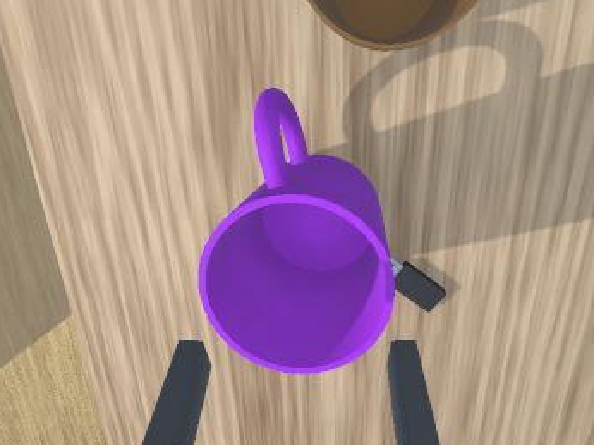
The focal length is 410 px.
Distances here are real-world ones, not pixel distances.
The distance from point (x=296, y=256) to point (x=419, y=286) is 3.2 inches.
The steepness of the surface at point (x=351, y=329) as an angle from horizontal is 90°.
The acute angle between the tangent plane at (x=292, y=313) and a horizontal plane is 90°.
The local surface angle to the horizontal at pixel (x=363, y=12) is 0°.
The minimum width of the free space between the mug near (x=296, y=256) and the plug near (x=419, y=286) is 0.4 inches.
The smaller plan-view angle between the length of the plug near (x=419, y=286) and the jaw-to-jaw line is 36°.
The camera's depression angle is 72°.
